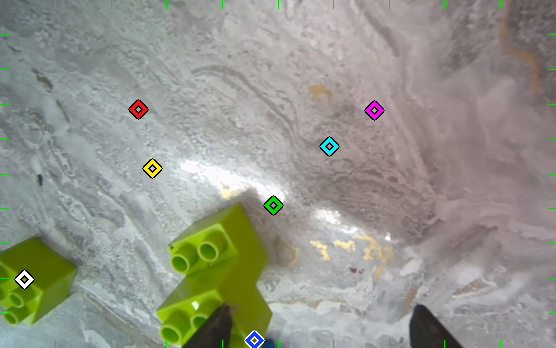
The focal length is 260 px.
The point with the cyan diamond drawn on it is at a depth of 11.1 centimeters.
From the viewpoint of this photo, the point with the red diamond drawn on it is 13.3 centimeters away.
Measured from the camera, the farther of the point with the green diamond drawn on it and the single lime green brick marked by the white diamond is the single lime green brick marked by the white diamond.
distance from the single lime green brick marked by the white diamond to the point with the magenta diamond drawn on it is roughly 20.0 centimeters
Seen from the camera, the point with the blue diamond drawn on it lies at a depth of 11.3 centimeters.
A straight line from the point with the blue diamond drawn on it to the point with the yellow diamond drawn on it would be 9.0 centimeters long.
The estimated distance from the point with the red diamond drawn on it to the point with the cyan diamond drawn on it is 9.0 centimeters.
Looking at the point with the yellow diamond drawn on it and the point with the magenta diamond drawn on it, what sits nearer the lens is the point with the magenta diamond drawn on it.
